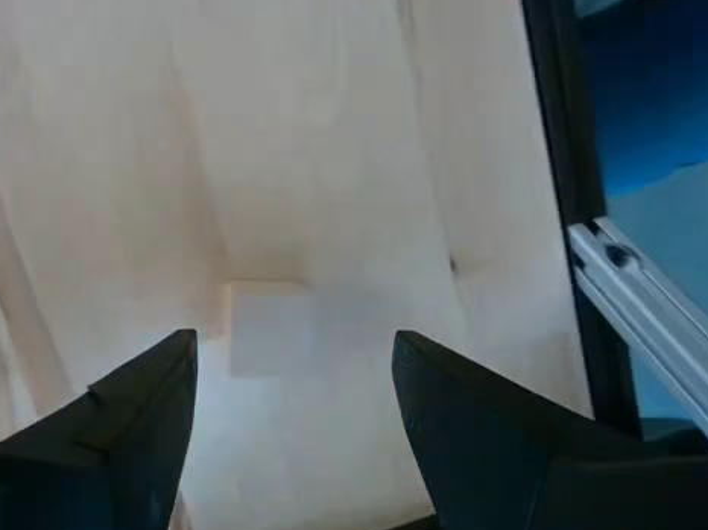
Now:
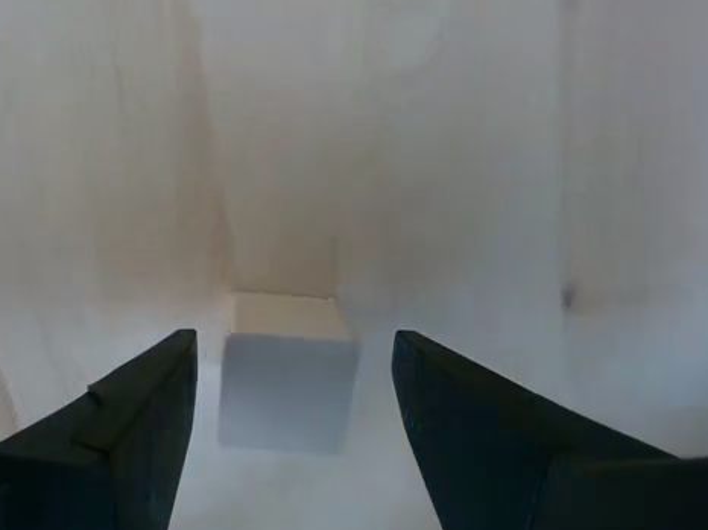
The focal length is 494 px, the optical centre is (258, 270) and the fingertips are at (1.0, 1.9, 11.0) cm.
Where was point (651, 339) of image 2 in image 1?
[513, 290]
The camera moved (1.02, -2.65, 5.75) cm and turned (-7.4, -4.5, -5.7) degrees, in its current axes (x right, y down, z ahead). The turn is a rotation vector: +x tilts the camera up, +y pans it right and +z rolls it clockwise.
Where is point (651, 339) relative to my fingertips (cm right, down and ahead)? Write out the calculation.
Match in image 1: (513, 290)
Lens distortion: small
Corrected for the turn = (513, 290) rotated by (7.4, 4.5, 5.7) degrees = (564, 254)
Parallax in x = 564 − 651 = -87 px
Pixels from centre = 564 − 258 = 306 px
Depth = (focal length × move right − pixels from centre × move ahead) / parallax = (494 × 1.02 − 306 × 5.75) / (-87) = (503.88 − 1759.5) / (-87) = -1255.62 / (-87) = 14.4 cm
Right of the camera ≈ 11.6 cm
Down from the camera ≈ 2.1 cm
Offset = (right, down, depth) − fingertips = (11.6, 2.1, 14.4) − (1.0, 1.9, 11.0) = (10.6, 0.2, 3.4) cm
Between the fingers? no
